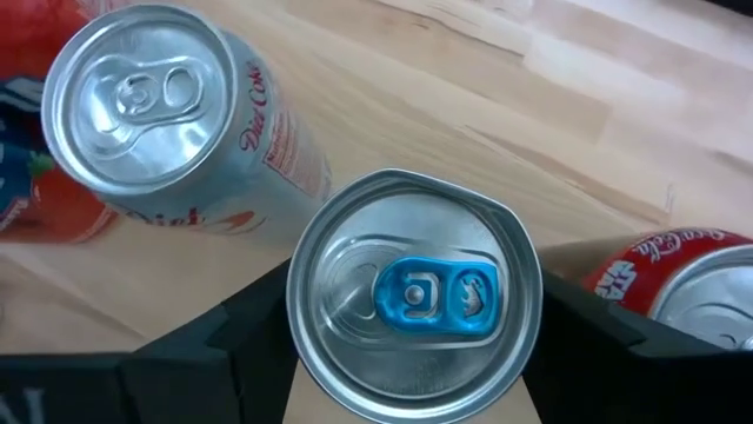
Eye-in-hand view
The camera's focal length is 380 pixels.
**Question:** Is the red cola can seen at <690, 277> positioned to the left or right of the gripper in this frame?
**Answer:** Right

**Question:** Q: how far are the fingertips from the silver Diet Coke can seen at <154, 106>?
**Answer:** 8 cm

